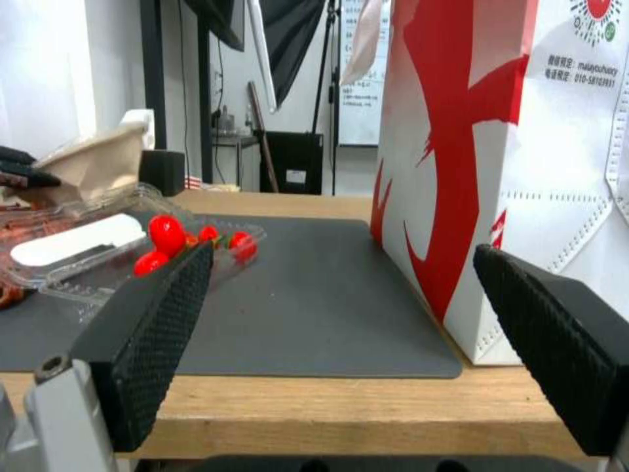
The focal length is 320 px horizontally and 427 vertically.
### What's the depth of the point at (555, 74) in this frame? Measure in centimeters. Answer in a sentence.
Relative to the camera, the point at (555, 74) sits at a depth of 19.5 cm.

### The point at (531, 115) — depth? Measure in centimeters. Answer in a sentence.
Along the camera's viewing axis, the point at (531, 115) is 19.7 cm out.

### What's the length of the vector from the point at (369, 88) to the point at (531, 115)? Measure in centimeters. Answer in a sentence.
Going straight from the point at (369, 88) to the point at (531, 115) covers 242.7 cm.

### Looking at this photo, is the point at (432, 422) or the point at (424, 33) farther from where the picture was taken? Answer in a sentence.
Between the point at (424, 33) and the point at (432, 422), the one that lies farther from the camera is the point at (424, 33).

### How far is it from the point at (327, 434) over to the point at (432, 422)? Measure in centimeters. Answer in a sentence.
The point at (327, 434) and the point at (432, 422) sit about 6.2 cm from each other.

